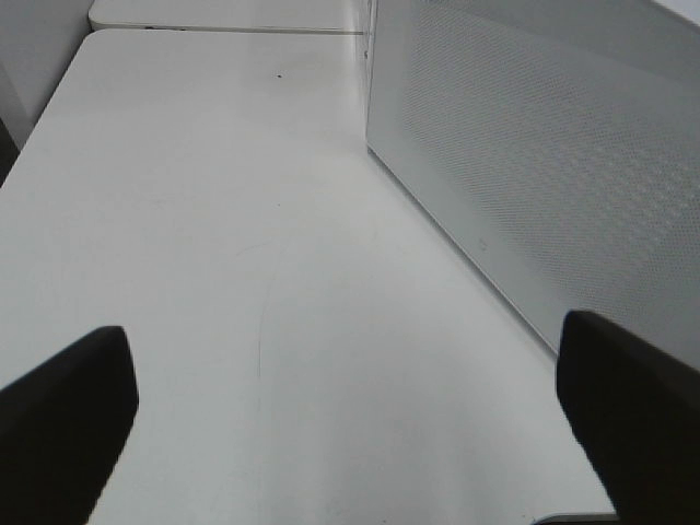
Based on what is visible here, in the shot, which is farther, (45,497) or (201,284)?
(201,284)

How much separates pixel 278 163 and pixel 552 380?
327 mm

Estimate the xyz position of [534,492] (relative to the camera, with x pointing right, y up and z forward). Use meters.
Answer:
(0.118, -0.161, 0.346)

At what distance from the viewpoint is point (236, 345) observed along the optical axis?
0.41 metres

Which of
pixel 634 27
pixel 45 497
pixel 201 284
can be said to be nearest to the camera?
pixel 45 497

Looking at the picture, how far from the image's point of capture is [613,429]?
10.2cm

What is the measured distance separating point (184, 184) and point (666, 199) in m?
0.41

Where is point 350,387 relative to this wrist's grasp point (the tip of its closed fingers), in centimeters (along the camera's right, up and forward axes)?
(0.2, -7.6, 27.0)

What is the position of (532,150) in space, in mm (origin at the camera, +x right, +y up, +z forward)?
(120, 57, 353)

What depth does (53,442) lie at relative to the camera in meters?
0.09

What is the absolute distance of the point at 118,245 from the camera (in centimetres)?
47.7

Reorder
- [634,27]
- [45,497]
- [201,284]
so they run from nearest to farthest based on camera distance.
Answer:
[45,497], [634,27], [201,284]

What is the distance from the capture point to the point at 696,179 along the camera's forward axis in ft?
0.85

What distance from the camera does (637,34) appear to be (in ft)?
0.85

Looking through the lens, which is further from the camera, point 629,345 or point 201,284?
point 201,284

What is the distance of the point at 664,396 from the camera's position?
0.09m

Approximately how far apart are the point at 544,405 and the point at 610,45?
24.1cm

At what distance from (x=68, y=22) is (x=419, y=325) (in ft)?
2.00

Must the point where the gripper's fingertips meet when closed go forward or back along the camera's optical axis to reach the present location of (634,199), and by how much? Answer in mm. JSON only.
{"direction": "forward", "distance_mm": 175}

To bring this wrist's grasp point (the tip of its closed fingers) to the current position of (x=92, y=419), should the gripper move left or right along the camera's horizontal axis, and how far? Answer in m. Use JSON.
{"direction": "left", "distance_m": 0.048}

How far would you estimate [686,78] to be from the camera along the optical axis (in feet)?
0.81

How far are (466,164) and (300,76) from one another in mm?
321

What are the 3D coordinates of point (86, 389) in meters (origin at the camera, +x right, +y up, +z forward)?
(-0.048, -0.028, 0.101)

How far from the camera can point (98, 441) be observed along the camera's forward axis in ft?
0.35

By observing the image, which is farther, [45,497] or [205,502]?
[205,502]

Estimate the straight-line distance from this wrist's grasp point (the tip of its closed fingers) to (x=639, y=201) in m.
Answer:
0.24

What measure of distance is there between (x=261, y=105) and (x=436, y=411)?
401 mm
